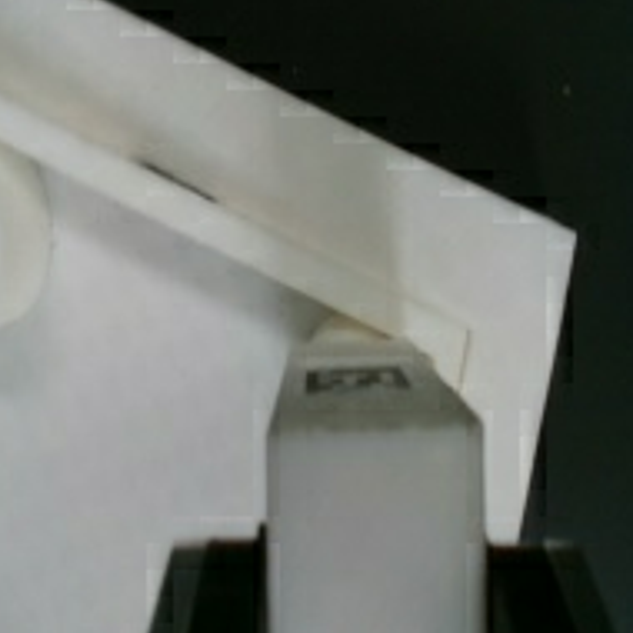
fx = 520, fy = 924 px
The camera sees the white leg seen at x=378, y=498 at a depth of 0.07 m.
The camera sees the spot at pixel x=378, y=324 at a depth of 0.14 m.
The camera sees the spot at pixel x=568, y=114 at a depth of 0.15 m.
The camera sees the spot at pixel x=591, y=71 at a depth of 0.15 m.
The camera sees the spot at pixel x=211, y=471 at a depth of 0.18 m.
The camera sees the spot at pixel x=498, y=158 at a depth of 0.16 m.
